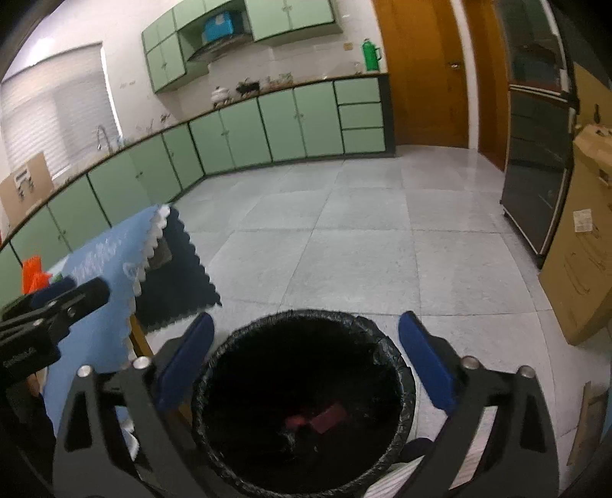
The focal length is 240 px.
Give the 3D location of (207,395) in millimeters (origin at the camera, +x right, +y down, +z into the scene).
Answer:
(-166, 241, 310)

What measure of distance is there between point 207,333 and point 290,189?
1.615 meters

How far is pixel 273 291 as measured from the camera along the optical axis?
872 mm

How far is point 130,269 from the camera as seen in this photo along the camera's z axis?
0.284 m

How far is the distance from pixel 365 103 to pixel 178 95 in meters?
2.525

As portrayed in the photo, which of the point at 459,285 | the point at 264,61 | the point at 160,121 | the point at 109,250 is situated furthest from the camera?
the point at 160,121

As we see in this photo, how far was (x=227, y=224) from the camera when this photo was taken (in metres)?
1.400

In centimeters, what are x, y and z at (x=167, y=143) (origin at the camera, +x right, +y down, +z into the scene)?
(-140.9, -108.0, 187.0)

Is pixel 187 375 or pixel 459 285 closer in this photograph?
pixel 187 375

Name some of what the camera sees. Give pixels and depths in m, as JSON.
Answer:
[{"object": "black liner", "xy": [237, 344], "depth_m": 0.384}]

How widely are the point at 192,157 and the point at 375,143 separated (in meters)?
1.932

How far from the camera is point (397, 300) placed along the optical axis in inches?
28.38

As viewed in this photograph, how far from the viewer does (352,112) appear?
1.687m

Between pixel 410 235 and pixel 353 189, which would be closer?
pixel 410 235

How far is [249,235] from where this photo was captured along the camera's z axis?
4.080 ft

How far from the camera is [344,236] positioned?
106.3 cm

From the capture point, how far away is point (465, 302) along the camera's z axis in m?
0.636

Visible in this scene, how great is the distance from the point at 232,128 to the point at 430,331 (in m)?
2.335
